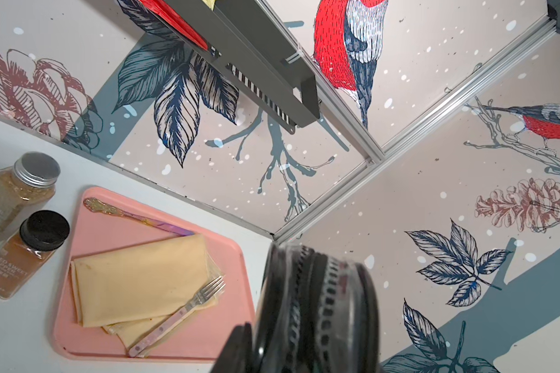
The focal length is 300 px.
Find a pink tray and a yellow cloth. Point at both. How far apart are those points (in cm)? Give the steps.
Pink tray: pixel (102, 232), depth ≈ 50.1 cm
Yellow cloth: pixel (135, 283), depth ≈ 48.6 cm
Offset across the image ≈ 9.6 cm
Depth offset = 50.1 - 48.6 = 1.5 cm
Straight-line distance = sqrt(offset across the image^2 + depth offset^2) = sqrt(9.6^2 + 1.5^2) = 9.7 cm
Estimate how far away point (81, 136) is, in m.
0.589
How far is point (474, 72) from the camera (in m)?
0.829
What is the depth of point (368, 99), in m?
0.777
